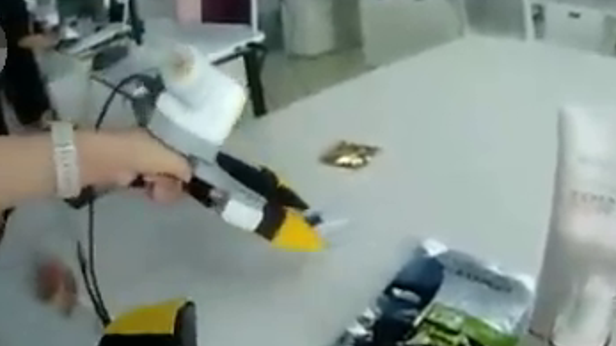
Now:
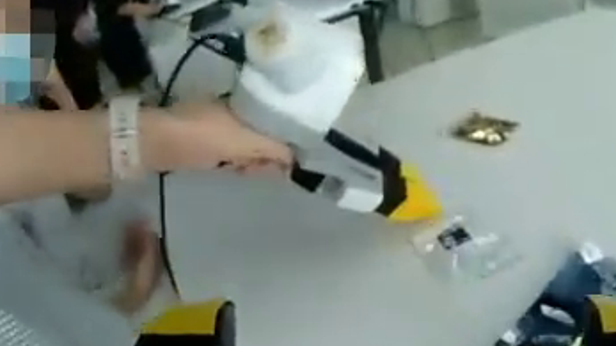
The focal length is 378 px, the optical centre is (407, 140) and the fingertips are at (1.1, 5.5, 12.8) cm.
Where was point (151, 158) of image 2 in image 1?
[87, 172]
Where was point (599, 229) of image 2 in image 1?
[443, 230]
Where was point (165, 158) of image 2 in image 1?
[98, 171]
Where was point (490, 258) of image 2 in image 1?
[352, 256]
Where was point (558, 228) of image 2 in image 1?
[408, 229]
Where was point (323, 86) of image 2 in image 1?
[219, 104]
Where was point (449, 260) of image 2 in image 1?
[319, 260]
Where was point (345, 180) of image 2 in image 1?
[230, 192]
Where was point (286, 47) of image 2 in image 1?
[192, 73]
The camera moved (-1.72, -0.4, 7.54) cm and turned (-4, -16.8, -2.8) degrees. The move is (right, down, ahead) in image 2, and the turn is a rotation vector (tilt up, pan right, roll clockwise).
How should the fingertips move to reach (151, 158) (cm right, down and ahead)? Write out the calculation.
Match in image 1: (87, 172)
Lens distortion: too large to triangulate
Estimated depth ≈ 20.4 cm
Right of the camera ≈ -16.5 cm
Down from the camera ≈ 1.2 cm
From the fingertips = (right, down, depth) - fingertips = (-16.5, 1.2, 20.4) - (1.1, 5.5, 12.8) = (-17.6, -4.3, 7.6) cm
Is that point where the fingertips would close? no
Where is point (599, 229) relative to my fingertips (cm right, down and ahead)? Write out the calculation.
Match in image 1: (443, 230)
Lens distortion: too large to triangulate
Estimated depth ≈ 26.7 cm
Right of the camera ≈ 15.3 cm
Down from the camera ≈ 7.1 cm
From the fingertips = (right, down, depth) - fingertips = (15.3, 7.1, 26.7) - (1.1, 5.5, 12.8) = (14.2, 1.6, 13.9) cm
Is that point where the fingertips would close? no
